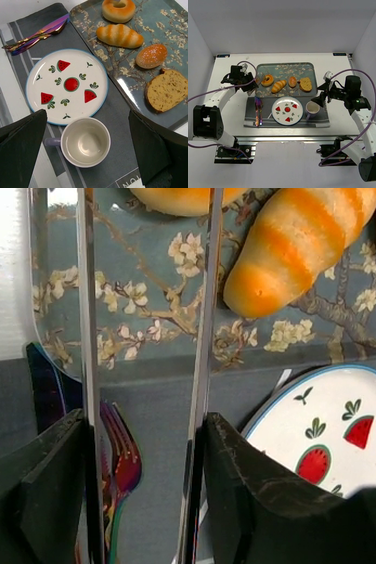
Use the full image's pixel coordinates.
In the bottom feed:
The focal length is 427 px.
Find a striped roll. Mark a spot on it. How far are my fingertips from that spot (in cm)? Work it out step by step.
Where the fingertips would meet: pixel (145, 421), depth ≈ 14.9 cm
Striped roll: pixel (299, 234), depth ≈ 24.5 cm
Ahead = object depth − fingertip depth = 24.5 − 14.9 = 9.6 cm
Right of the fingertips ≈ 8.6 cm
Down from the fingertips ≈ -9.7 cm
Distance = √(ahead² + right² + down²) = √(9.6² + 8.6² + (-9.7)²) = 16.1 cm
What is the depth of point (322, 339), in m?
0.328
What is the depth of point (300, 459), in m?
0.346
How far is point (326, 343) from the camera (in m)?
0.332
